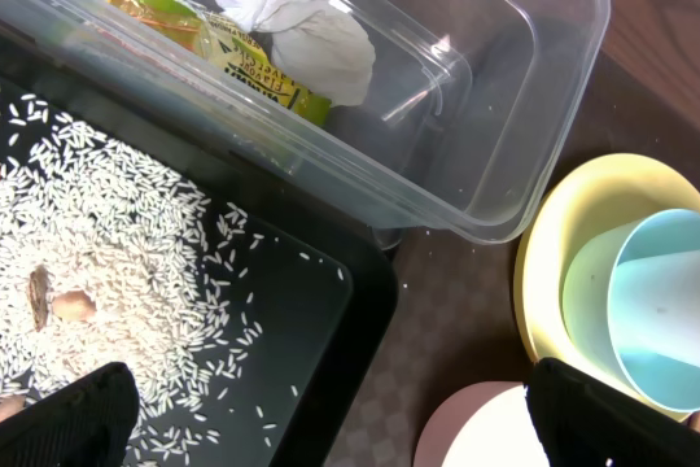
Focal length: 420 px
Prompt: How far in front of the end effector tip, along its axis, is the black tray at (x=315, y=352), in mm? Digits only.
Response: 111

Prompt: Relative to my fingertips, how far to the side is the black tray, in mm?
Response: left: 7

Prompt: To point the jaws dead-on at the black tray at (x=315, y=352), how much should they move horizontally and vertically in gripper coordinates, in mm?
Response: left: 7, down: 90

